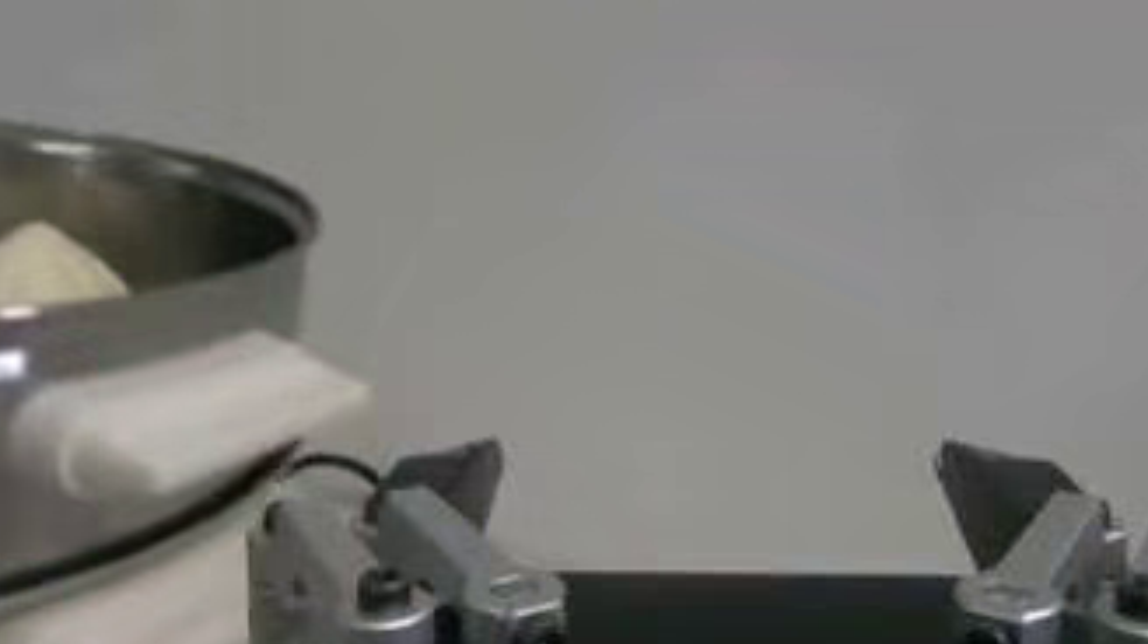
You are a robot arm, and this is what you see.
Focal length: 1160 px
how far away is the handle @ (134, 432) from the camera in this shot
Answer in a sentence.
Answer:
The camera sees the handle @ (134, 432) at a depth of 0.272 m.
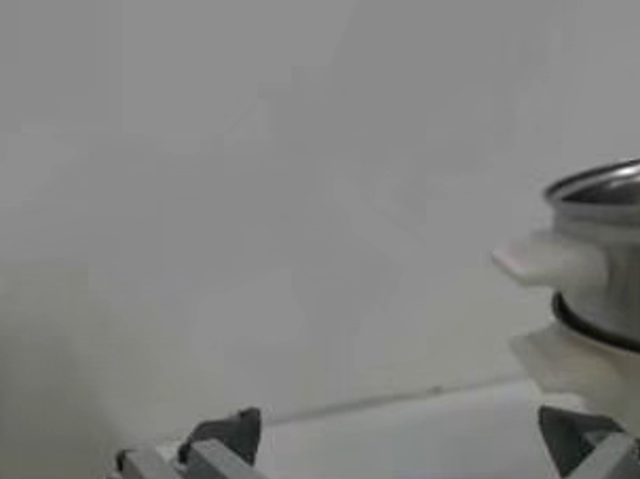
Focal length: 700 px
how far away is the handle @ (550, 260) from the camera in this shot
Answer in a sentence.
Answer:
The camera sees the handle @ (550, 260) at a depth of 0.357 m.
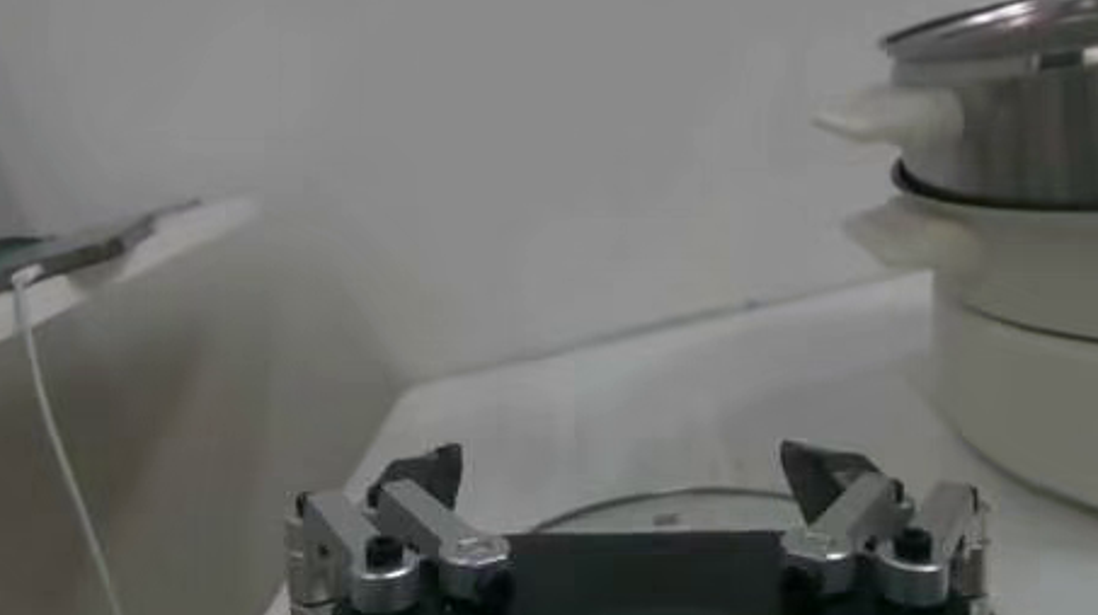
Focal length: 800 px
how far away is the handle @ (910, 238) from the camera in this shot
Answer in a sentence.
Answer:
The camera sees the handle @ (910, 238) at a depth of 0.363 m.
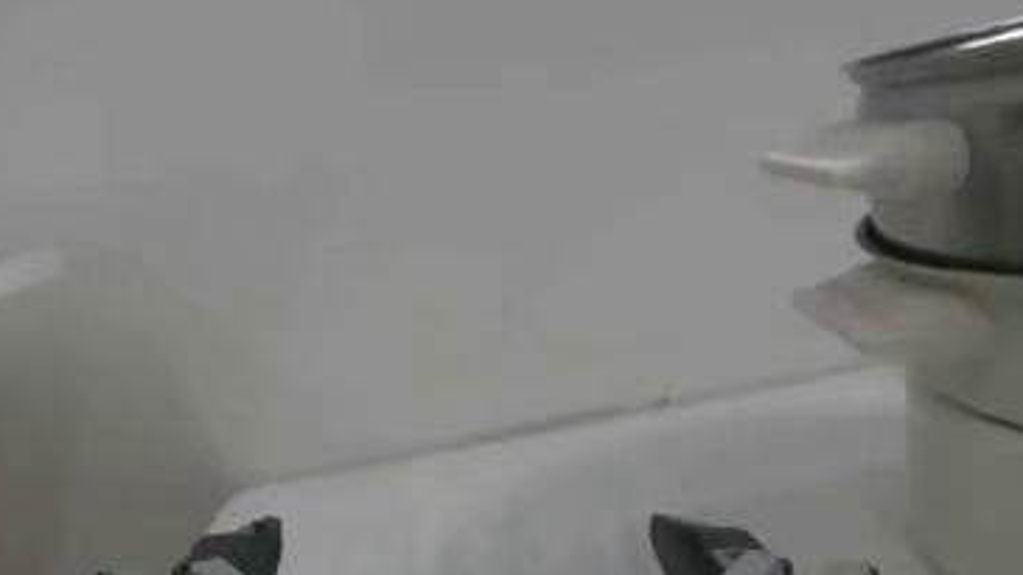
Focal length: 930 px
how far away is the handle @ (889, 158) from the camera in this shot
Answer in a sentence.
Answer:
The camera sees the handle @ (889, 158) at a depth of 0.304 m.
